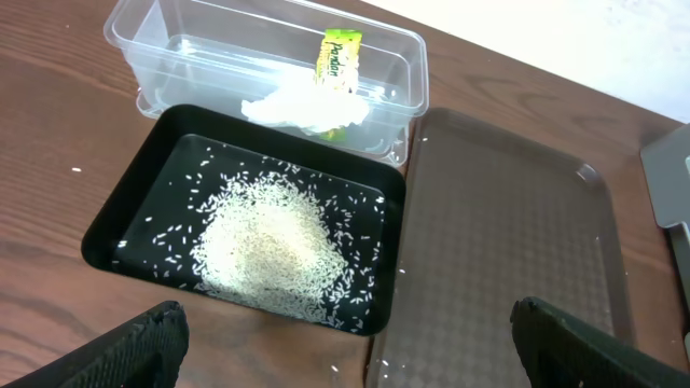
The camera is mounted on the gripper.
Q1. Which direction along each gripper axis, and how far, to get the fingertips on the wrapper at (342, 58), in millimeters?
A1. left: 7, up: 34, forward: 378

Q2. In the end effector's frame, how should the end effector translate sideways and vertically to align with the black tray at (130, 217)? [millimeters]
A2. left: 210, down: 96

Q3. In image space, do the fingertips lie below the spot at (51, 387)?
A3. no

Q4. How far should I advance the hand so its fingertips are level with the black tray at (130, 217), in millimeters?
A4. 222

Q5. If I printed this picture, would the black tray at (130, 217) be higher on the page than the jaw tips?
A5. yes

